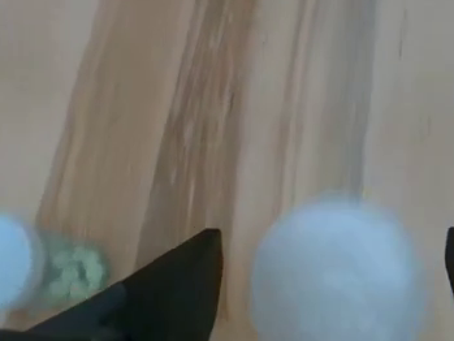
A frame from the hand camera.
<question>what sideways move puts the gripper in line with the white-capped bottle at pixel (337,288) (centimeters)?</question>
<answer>right 0.3 centimeters</answer>
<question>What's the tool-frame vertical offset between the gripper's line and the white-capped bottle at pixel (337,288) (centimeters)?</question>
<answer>down 0.6 centimeters</answer>
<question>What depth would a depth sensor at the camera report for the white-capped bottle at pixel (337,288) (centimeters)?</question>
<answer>about 10.2 centimeters</answer>
